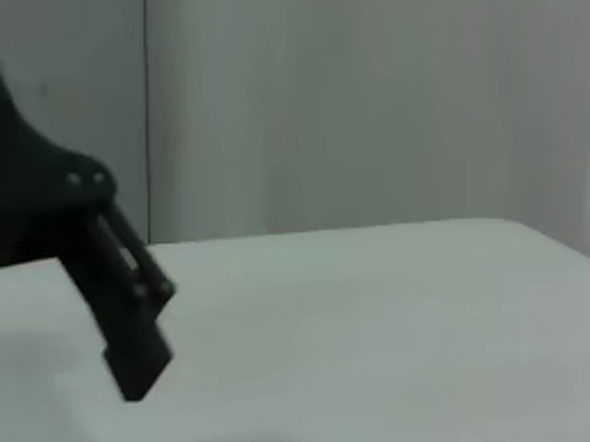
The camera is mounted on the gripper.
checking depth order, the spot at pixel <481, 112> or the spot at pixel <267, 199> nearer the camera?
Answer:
spot at pixel <481, 112>
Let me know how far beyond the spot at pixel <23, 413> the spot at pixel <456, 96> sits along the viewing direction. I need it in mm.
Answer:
459
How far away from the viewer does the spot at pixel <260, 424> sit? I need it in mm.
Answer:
606
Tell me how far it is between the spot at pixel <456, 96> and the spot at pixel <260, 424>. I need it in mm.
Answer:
508
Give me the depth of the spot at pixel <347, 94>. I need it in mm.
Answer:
1229
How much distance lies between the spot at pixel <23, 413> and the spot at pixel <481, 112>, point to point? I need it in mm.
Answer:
528
